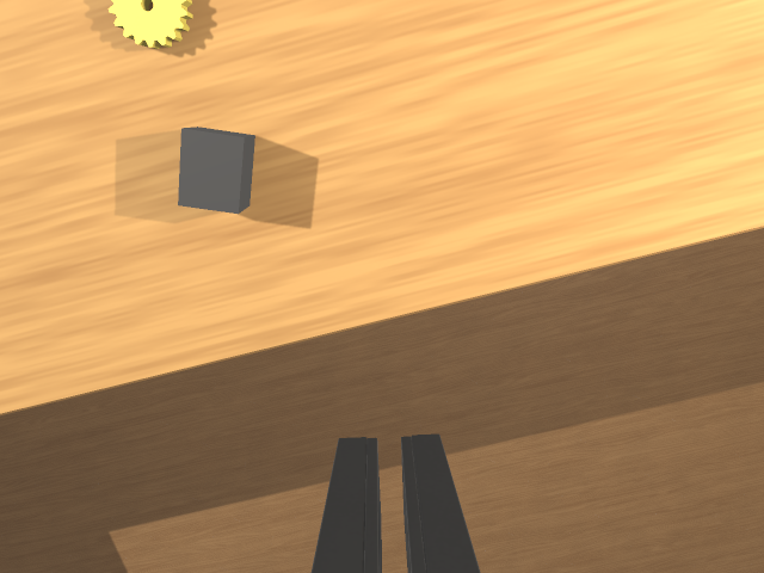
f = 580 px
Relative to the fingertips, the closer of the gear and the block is the block.
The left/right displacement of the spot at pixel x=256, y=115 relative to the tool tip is 0.07 m to the left.
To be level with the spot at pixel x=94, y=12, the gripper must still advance 0.24 m.
